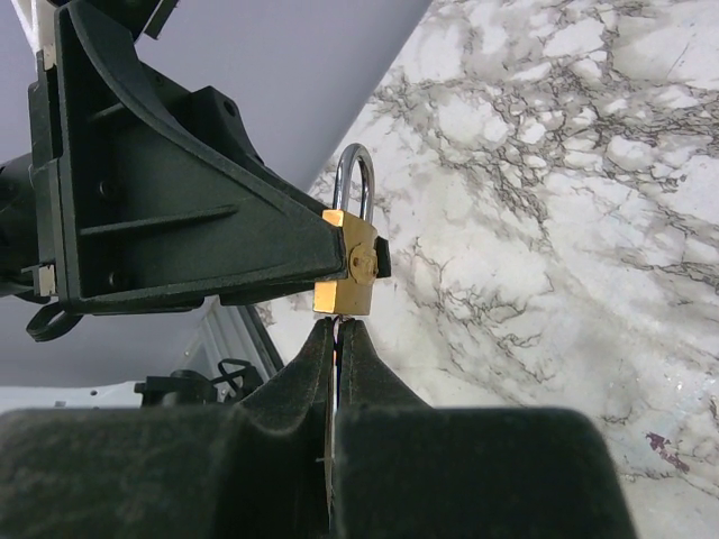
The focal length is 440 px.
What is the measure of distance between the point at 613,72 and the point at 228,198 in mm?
368

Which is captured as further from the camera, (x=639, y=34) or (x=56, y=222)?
(x=639, y=34)

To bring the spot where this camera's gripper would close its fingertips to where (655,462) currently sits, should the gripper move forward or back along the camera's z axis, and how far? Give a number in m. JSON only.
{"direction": "forward", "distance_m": 0.103}

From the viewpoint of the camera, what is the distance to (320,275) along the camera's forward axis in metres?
0.126

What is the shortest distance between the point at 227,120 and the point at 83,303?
4.08 inches

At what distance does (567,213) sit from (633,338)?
0.111 metres

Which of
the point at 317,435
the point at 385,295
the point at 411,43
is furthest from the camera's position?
the point at 411,43

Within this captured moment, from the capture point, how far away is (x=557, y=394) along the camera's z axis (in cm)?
30.3

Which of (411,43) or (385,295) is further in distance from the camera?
(411,43)

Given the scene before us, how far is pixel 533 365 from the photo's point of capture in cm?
32.3

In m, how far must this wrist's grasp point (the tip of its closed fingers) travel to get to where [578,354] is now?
0.222

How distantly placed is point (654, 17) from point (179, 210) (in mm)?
411

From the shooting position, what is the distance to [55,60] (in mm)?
147

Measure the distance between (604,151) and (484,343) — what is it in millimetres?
178

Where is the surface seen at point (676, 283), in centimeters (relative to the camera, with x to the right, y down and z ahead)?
(19.9, 0.7, 27.6)

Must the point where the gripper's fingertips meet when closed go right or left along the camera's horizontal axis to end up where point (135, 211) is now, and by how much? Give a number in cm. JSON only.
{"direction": "left", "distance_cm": 6.8}

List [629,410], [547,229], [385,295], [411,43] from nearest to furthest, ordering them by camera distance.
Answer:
[629,410]
[547,229]
[385,295]
[411,43]

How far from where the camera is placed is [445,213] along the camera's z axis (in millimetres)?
440

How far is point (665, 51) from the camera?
0.337 m

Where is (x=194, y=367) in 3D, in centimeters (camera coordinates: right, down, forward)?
(-26.9, 15.2, 70.2)

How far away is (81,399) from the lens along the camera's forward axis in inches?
15.68

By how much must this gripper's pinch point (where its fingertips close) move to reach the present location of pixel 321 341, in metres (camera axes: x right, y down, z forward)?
(-0.005, -0.001, -0.032)

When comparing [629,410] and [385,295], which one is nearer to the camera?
[629,410]

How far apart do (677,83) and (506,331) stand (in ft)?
0.731

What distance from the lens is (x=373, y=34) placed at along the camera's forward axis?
2.096 feet

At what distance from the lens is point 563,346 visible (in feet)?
1.025

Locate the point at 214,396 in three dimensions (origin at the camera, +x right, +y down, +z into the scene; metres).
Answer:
(-0.158, 0.132, 0.466)
